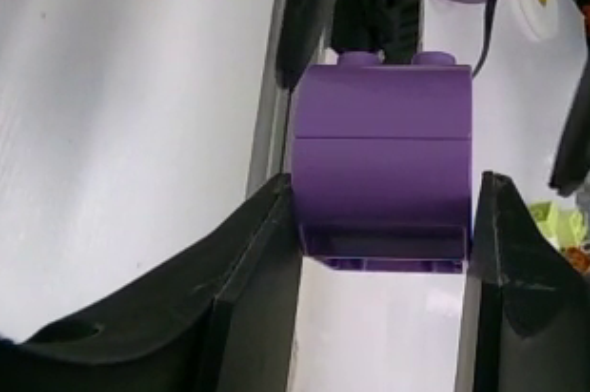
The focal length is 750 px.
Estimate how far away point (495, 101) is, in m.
0.745
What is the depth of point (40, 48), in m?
0.310
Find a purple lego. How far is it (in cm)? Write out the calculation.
Position in the image: (379, 166)
Edge pixels: (381, 65), (381, 269)
Apparent size = 269 - 65 = 204 px
Physical size ≈ 3.8 cm
Distance from the camera = focal length · physical size / apparent size = 750 · 3.8 / 204 = 14.0 cm
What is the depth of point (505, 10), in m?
0.828
